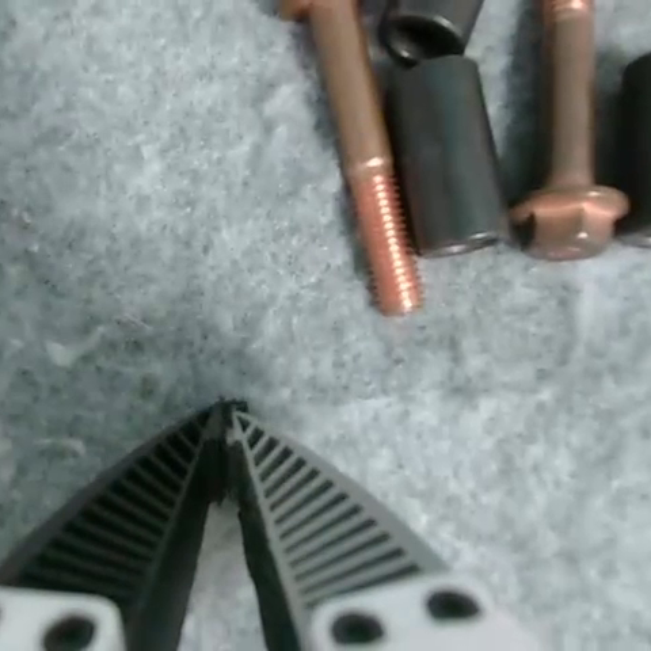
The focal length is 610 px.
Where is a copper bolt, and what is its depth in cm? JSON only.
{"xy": [573, 213], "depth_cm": 10.8}
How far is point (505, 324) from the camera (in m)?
0.121
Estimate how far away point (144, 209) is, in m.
0.128
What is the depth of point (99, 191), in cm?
12.9
